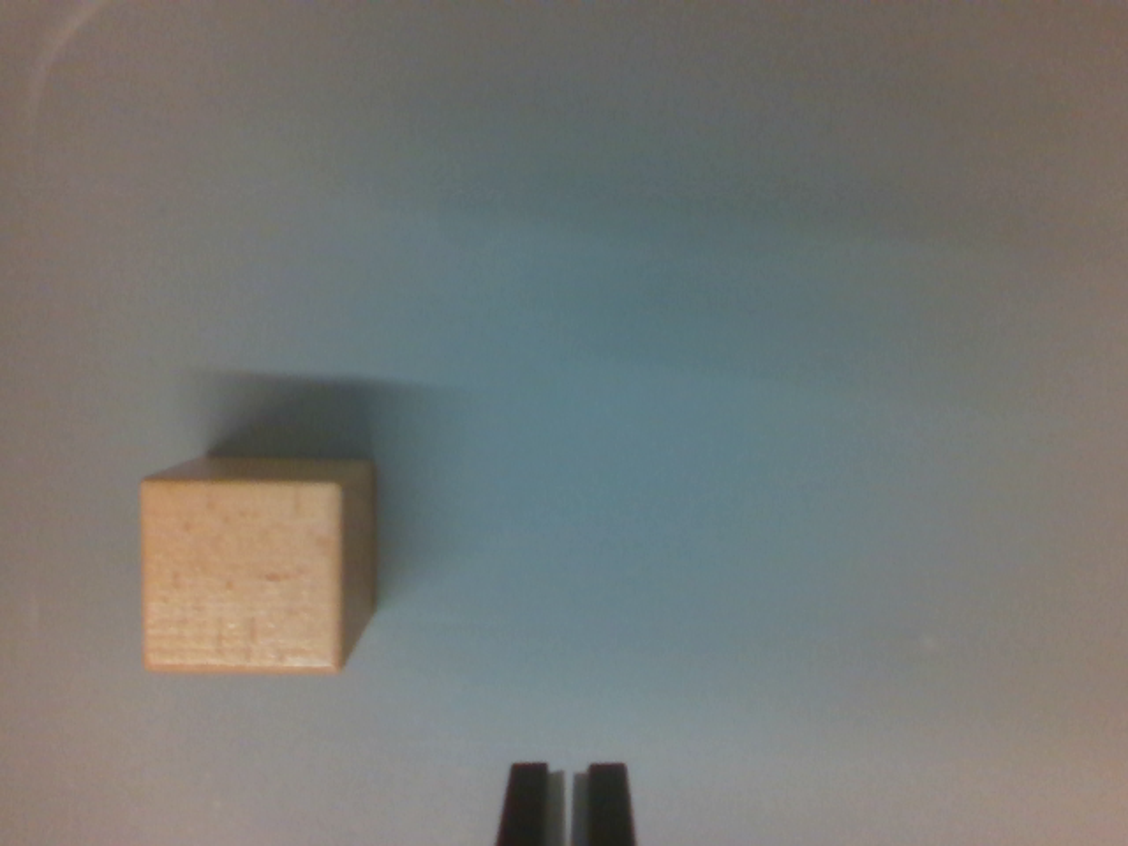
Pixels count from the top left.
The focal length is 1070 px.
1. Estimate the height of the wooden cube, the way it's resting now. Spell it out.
Forty-two millimetres
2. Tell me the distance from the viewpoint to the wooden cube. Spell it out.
Two hundred forty-four millimetres
